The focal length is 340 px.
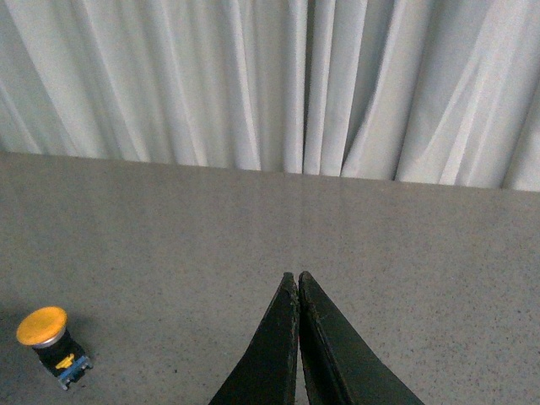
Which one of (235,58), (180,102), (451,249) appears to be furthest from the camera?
(180,102)

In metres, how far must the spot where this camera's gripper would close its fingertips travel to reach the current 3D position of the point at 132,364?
0.30

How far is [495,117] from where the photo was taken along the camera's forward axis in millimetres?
537

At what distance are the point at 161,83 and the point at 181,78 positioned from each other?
44 millimetres

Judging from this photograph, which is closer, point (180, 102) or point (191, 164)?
point (180, 102)

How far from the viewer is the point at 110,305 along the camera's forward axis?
0.39 metres

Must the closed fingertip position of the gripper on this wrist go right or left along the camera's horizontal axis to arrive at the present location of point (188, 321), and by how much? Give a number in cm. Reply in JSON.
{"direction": "left", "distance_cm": 9.8}

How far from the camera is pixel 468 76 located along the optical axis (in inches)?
18.96

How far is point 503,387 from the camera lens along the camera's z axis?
29.9 centimetres

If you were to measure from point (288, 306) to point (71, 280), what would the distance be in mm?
443

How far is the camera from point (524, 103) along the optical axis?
518 mm

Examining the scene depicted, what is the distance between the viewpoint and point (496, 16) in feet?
1.43

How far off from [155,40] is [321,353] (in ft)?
2.15

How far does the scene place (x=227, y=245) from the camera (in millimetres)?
484

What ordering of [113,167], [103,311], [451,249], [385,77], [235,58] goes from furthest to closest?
[113,167], [235,58], [385,77], [451,249], [103,311]

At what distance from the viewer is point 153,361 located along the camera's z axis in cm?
32.9

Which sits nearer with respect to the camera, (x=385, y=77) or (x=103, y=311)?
(x=103, y=311)

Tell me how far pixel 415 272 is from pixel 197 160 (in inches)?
19.22

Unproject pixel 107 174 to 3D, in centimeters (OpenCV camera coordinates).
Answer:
(-33.8, -6.7, 69.4)

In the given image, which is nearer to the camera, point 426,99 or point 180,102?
point 426,99

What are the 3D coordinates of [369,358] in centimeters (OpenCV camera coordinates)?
(2.0, 3.0, 6.6)

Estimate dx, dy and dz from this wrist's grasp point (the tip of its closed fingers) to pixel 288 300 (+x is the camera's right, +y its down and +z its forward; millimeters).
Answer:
(-3, 1, -17)

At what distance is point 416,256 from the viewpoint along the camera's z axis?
45.4 cm

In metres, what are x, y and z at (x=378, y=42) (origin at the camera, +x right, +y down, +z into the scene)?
(0.166, -0.252, 0.511)

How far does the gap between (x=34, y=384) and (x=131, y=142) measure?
20.39 inches

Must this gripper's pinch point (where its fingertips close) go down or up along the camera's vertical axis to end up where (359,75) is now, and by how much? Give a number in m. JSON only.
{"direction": "up", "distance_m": 0.237}

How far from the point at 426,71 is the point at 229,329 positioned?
1.554ft
